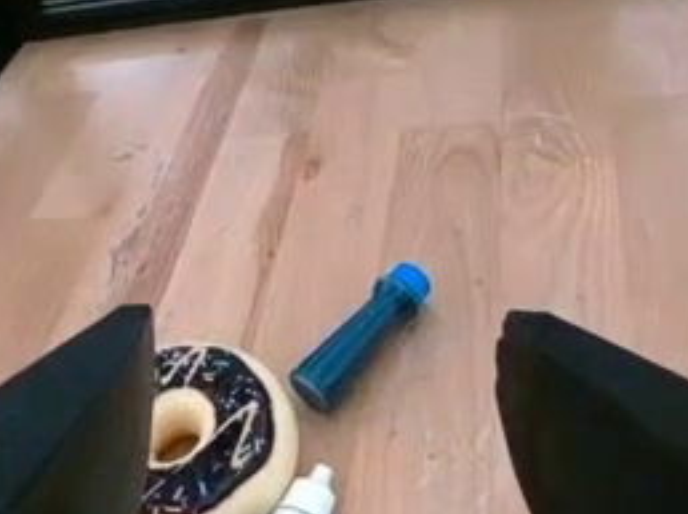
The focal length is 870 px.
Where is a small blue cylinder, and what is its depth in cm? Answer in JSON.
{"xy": [326, 371], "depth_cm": 30.1}
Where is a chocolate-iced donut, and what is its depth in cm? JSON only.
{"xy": [225, 430], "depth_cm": 27.7}
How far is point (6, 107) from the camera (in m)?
0.543
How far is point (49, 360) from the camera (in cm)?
8.7
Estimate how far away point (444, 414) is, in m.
0.294
